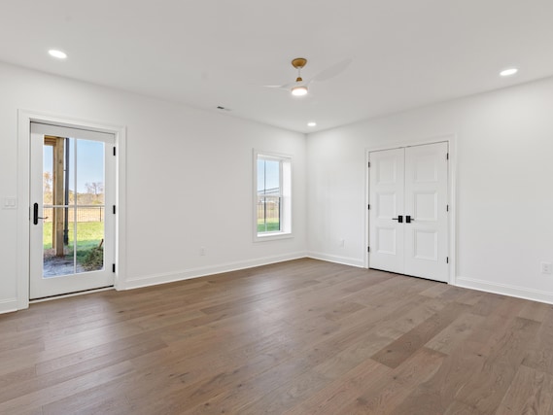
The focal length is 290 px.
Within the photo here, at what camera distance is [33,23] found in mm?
2420

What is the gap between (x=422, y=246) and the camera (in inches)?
184

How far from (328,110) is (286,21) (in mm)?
2401

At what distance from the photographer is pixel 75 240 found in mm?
3597

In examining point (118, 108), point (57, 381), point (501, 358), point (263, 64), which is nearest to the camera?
point (57, 381)

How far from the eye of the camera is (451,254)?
436 cm

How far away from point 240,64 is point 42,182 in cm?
267

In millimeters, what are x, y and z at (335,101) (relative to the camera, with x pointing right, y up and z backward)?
(859, 1551, -4349)

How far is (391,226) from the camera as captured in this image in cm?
505

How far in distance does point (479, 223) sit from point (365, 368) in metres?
3.07

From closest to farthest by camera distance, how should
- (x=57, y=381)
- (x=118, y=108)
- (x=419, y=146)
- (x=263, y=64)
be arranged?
1. (x=57, y=381)
2. (x=263, y=64)
3. (x=118, y=108)
4. (x=419, y=146)

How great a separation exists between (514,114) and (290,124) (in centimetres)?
327

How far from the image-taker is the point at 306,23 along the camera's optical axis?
248cm

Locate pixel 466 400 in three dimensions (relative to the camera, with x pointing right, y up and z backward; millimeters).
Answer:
(1137, -1165, -1826)

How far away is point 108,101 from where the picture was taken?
373cm

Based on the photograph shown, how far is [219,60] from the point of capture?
3105 millimetres

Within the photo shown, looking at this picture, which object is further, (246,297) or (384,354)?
(246,297)

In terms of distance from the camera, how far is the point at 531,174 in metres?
3.76

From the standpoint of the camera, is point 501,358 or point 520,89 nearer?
point 501,358

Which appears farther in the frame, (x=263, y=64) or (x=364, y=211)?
(x=364, y=211)

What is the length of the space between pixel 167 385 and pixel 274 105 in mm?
3831

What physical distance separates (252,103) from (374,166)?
240 cm

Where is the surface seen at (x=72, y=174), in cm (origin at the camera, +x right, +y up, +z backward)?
(-255, 41, -356)
